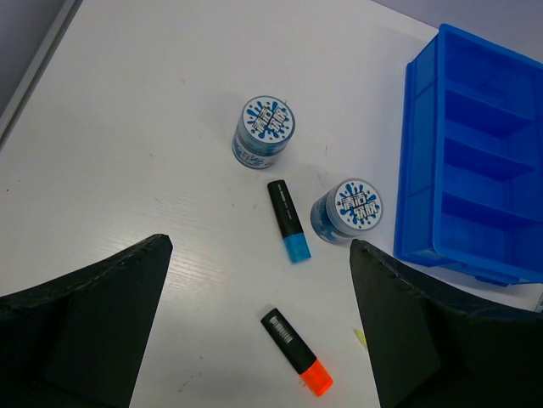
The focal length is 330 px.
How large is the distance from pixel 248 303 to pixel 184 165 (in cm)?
18.3

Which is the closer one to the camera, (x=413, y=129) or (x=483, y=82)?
(x=413, y=129)

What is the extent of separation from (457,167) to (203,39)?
16.74 inches

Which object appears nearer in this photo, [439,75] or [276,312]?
[276,312]

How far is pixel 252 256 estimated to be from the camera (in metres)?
0.400

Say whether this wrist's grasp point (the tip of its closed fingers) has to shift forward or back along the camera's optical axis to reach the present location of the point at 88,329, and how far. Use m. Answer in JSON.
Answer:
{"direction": "back", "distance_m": 0.063}

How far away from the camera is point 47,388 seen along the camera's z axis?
0.240 ft

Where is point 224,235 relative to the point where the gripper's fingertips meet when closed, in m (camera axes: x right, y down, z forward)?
(-0.050, 0.017, 0.249)

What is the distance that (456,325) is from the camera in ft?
0.208

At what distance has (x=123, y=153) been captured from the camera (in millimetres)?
395

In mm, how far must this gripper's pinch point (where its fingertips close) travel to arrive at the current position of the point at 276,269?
260

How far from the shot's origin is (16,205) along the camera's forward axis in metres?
0.351

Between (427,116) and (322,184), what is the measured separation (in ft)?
0.565

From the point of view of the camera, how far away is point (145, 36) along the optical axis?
0.445 metres

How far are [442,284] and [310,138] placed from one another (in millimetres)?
392

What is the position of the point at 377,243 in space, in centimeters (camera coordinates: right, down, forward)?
(14.2, 4.9, 44.7)

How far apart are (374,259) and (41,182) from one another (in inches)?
15.13

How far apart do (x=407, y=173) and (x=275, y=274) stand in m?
0.235

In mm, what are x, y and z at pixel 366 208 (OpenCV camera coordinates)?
(108, 2, 378)

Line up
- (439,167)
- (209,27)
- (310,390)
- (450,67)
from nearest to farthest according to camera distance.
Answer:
(310,390) < (439,167) < (209,27) < (450,67)

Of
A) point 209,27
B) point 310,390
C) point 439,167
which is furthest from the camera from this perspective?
point 209,27

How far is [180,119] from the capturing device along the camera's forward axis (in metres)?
0.425

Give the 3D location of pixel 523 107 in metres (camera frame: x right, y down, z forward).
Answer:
(0.403, -0.159, 0.527)

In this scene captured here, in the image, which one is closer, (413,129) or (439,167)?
(439,167)

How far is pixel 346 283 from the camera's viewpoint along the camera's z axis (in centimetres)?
42.0

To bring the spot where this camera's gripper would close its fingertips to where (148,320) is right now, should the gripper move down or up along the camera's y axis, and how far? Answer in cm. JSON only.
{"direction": "down", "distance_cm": 2.7}

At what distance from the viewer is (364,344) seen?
0.404 meters
